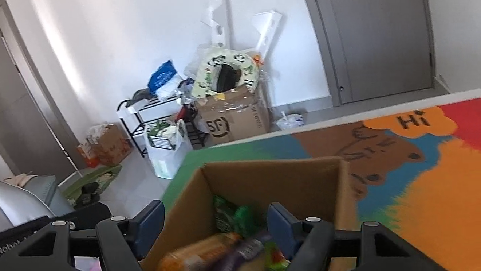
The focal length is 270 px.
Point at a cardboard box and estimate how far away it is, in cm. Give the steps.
Location: (111, 148)
Edges: (102, 133), (120, 162)
Apparent size = sqrt((120 - 102)^2 + (162 - 133)^2) = 34 px
Physical size: about 30.8 cm
Depth = focal length * physical size / apparent size = 270 * 30.8 / 34 = 244.6 cm
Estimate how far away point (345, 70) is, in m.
1.656
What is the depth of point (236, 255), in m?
0.236
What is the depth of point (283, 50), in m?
1.701
